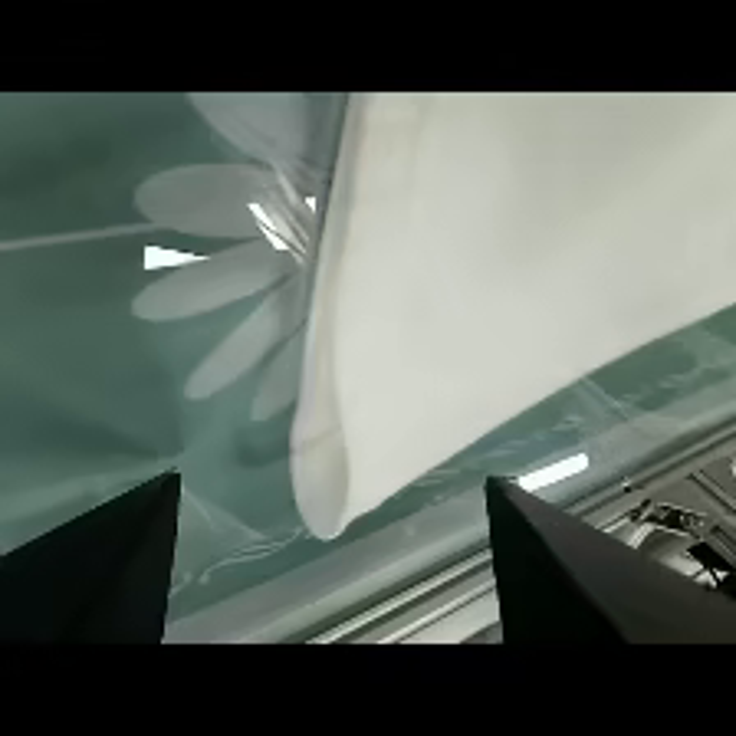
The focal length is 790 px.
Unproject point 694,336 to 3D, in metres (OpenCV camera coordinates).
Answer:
(0.148, -0.018, 0.331)

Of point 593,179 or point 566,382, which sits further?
point 566,382

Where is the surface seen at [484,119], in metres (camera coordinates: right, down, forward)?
(0.030, -0.055, 0.168)

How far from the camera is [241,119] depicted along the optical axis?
0.13 meters

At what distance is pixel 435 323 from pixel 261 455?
5.6cm

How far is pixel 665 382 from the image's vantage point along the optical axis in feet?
1.14

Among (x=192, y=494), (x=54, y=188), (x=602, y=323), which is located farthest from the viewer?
(x=602, y=323)

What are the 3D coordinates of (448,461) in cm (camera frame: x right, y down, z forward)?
(3.6, 2.7, 26.6)

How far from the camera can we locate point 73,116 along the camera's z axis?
0.11 meters

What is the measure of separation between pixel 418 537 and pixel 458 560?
5.2 cm

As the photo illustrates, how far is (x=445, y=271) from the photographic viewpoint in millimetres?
194

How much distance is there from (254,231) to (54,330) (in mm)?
40

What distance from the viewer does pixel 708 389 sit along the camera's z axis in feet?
1.29

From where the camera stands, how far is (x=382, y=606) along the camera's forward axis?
1.054 feet

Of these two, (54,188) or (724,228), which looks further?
(724,228)

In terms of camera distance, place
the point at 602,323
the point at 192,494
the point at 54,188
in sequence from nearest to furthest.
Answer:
1. the point at 54,188
2. the point at 192,494
3. the point at 602,323

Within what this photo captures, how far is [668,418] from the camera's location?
0.39 meters

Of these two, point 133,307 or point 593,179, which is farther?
point 593,179

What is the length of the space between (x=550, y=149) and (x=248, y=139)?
8.5cm

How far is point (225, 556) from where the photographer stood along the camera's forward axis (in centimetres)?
21.9

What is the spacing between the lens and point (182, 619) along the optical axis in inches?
9.01

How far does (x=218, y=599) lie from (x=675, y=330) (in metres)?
0.20

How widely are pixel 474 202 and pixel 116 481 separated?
10.2cm
